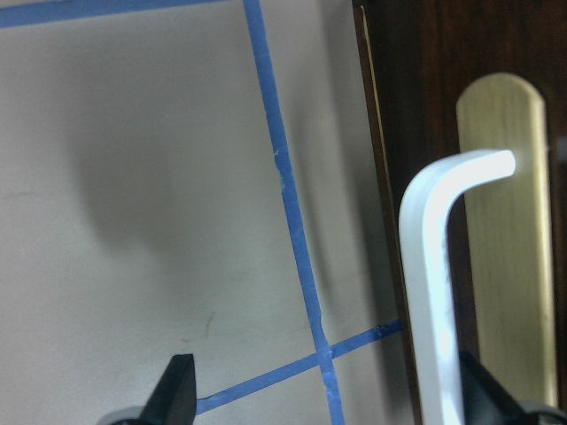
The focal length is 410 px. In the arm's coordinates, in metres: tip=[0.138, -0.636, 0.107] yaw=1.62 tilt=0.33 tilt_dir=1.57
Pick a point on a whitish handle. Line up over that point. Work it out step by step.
Whitish handle: at (434, 266)
Spot straight below the gripper: (250, 282)
Error right in the picture ≈ 0.032 m
Error up in the picture ≈ 0.041 m
Picture right, in the arm's axes = (cos(yaw), sin(yaw)) = (cos(1.62), sin(1.62)) = (-0.049, 0.999)
Picture up, in the arm's axes = (-sin(yaw), cos(yaw)) = (-0.999, -0.049)
Move = error right × picture right + error up × picture up = 0.032 × (-0.049, 0.999) + 0.041 × (-0.999, -0.049) = (-0.043, 0.030) m
Target = tip + move = (0.138, -0.636) + (-0.043, 0.030) = (0.095, -0.606) m
Length of the move = √((-0.043)² + 0.030²) = 0.052 m
Lined up before the move (within 0.02 m)? 0.052 ≥ 0.02, so no
